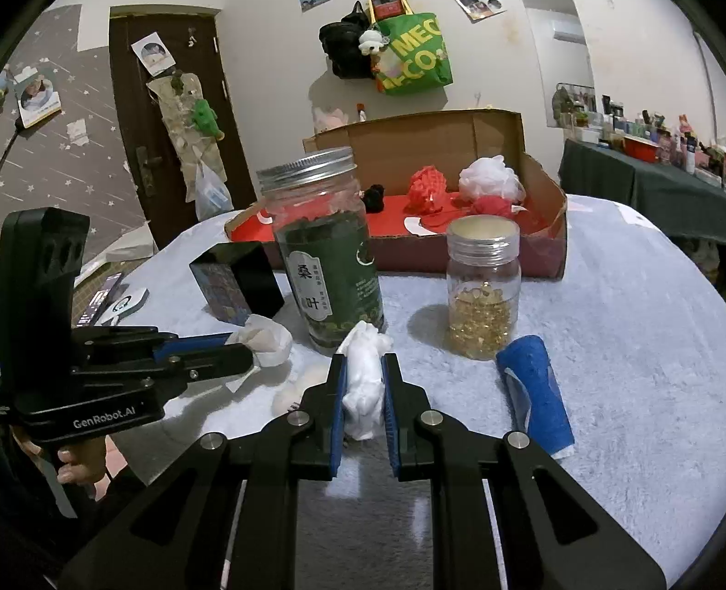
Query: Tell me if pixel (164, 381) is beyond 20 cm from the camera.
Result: No
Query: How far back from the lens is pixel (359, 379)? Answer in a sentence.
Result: The camera is separated from pixel (359, 379) by 10.5 cm.
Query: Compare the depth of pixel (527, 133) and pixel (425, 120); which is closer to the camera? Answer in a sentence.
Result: Out of pixel (527, 133) and pixel (425, 120), closest to the camera is pixel (425, 120).
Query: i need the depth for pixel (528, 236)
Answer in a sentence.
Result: Pixel (528, 236) appears at a camera distance of 18.3 cm.
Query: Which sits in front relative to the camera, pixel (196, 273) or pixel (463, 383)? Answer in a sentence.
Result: Of pixel (196, 273) and pixel (463, 383), the shallower in depth is pixel (463, 383).
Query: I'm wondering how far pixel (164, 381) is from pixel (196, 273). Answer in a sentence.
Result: The 3D distance between pixel (196, 273) and pixel (164, 381) comes to 14.7 cm.
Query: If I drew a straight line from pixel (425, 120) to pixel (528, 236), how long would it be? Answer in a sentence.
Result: The real-world distance between pixel (425, 120) and pixel (528, 236) is approximately 30.1 cm.
